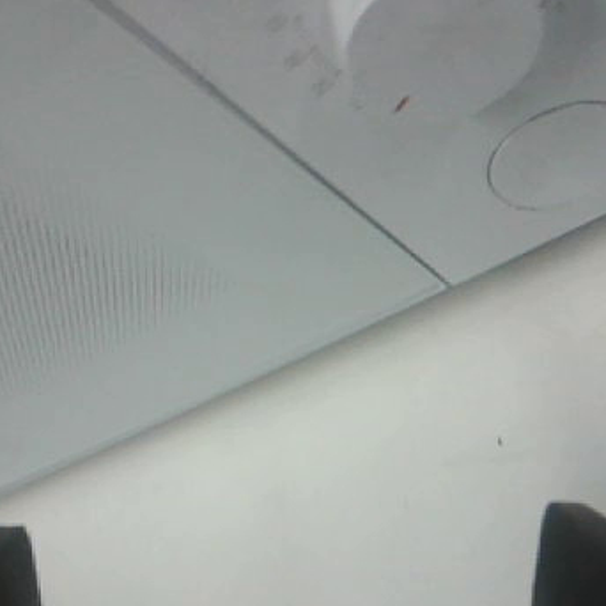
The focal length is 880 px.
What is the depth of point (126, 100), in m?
0.186
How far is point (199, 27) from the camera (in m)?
0.171
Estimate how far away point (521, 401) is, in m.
0.246
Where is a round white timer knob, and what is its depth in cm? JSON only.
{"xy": [438, 34], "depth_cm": 15.6}
